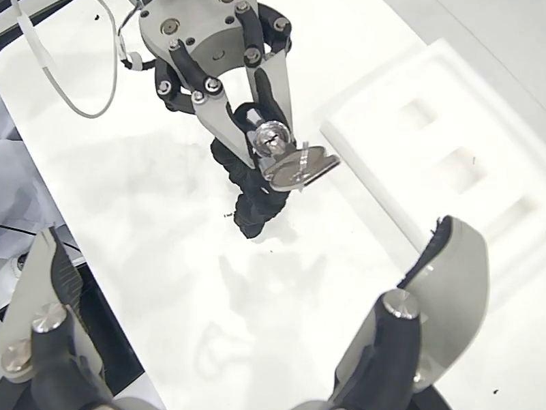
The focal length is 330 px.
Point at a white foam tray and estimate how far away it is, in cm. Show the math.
Pixel: (429, 138)
Endpoints: (376, 76), (541, 267)
Span in the image = sqrt((541 - 376)**2 + (267 - 76)**2) = 252 px
True span ~ 31.7 cm
Depth = focal length * true span / span in the image = 330 * 31.7 / 252 = 41.5 cm
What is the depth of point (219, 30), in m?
0.189
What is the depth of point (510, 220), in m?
0.386
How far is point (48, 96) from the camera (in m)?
0.530
